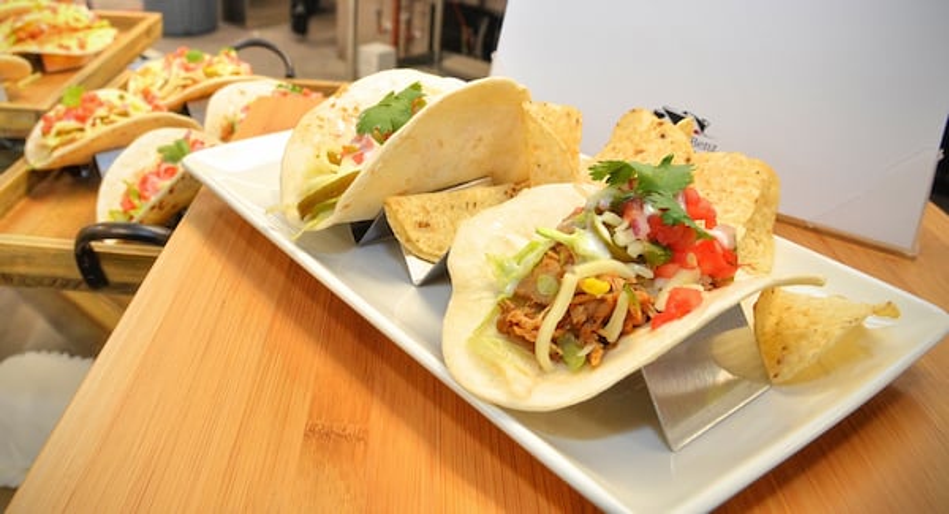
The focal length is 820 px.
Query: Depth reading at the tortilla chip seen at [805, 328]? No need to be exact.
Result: about 296 mm
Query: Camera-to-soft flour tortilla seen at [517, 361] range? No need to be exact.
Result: about 293 mm
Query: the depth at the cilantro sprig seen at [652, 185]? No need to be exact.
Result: about 319 mm
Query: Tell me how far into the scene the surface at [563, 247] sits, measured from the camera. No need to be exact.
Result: about 320 mm
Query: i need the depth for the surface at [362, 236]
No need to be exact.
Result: about 378 mm
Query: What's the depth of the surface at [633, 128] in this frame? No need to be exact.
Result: about 399 mm
